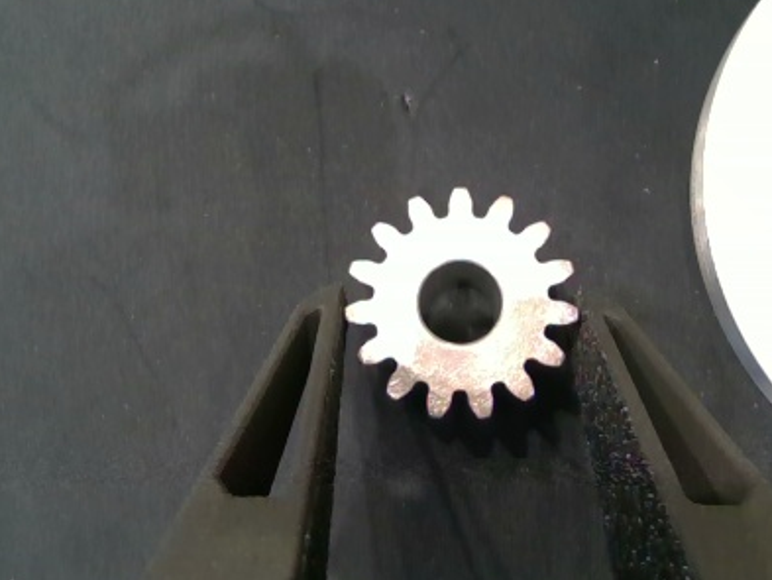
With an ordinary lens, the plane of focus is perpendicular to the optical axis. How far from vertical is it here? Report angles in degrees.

around 81°

